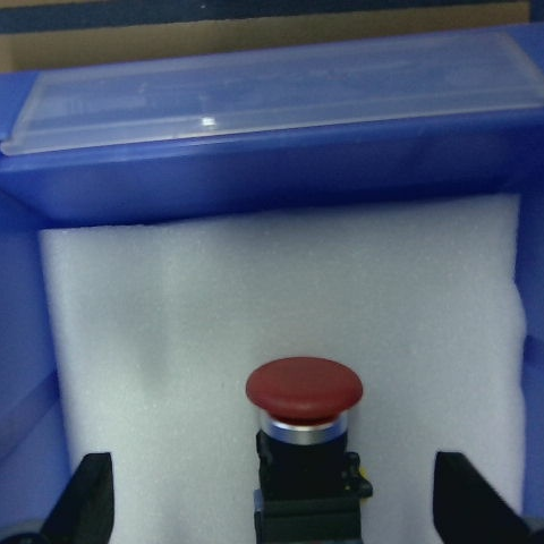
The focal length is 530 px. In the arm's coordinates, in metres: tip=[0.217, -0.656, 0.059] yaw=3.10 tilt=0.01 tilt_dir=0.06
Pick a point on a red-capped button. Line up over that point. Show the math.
Red-capped button: pixel (298, 390)
Where the gripper would land: (276, 449)
Error right in the image ~ 0.007 m
Error up in the image ~ 0.019 m
Image right, in the arm's axes = (cos(yaw), sin(yaw)) = (cos(3.10), sin(3.10)) = (-0.999, 0.042)
Image up, in the arm's axes = (-sin(yaw), cos(yaw)) = (-0.042, -0.999)
Move = error right * image right + error up * image up = 0.007 * (-0.999, 0.042) + 0.019 * (-0.042, -0.999) = (-0.008, -0.019) m
New position = tip + move = (0.217, -0.656) + (-0.008, -0.019) = (0.209, -0.675) m
Distance to move = sqrt((-0.008)**2 + (-0.019)**2) = 0.021 m
Lined up before moving (within 0.02 m)? 0.021 >= 0.02, so no
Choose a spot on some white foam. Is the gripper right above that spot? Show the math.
White foam: pixel (399, 291)
Where the gripper would land: (276, 449)
Error right in the image ~ 0.046 m
Error up in the image ~ 0.046 m
Image right, in the arm's axes = (cos(yaw), sin(yaw)) = (cos(3.10), sin(3.10)) = (-0.999, 0.042)
Image up, in the arm's axes = (-sin(yaw), cos(yaw)) = (-0.042, -0.999)
Move = error right * image right + error up * image up = 0.046 * (-0.999, 0.042) + 0.046 * (-0.042, -0.999) = (-0.048, -0.044) m
New position = tip + move = (0.217, -0.656) + (-0.048, -0.044) = (0.169, -0.700) m
Distance to move = sqrt((-0.048)**2 + (-0.044)**2) = 0.065 m
Lined up (within 0.02 m)? 0.065 >= 0.02, so no
